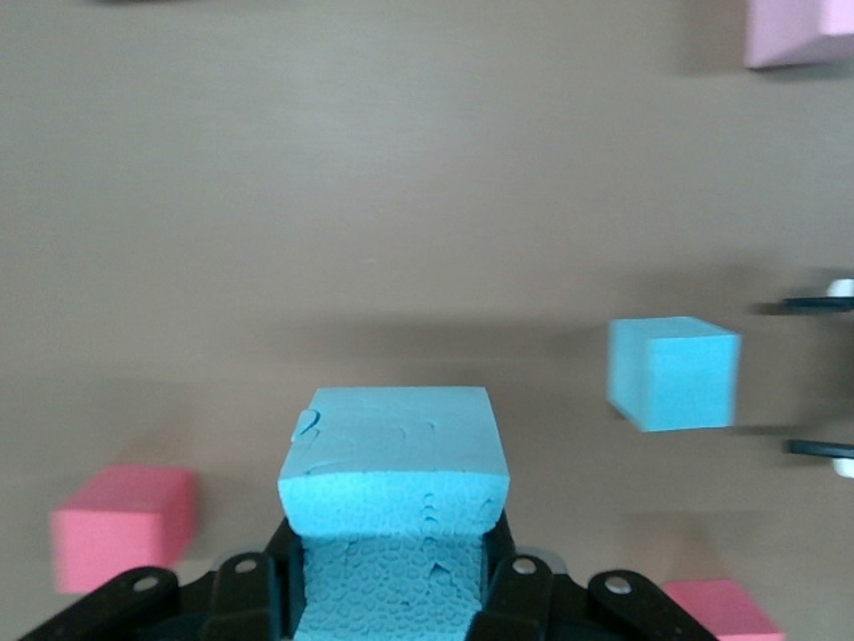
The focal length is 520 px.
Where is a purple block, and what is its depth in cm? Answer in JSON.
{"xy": [790, 32], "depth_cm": 30.7}
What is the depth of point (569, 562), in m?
0.42
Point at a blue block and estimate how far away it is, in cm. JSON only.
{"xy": [671, 366], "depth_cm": 31.9}
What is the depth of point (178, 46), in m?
0.32
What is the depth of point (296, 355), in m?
0.37
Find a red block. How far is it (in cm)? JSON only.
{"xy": [128, 520], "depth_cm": 32.4}
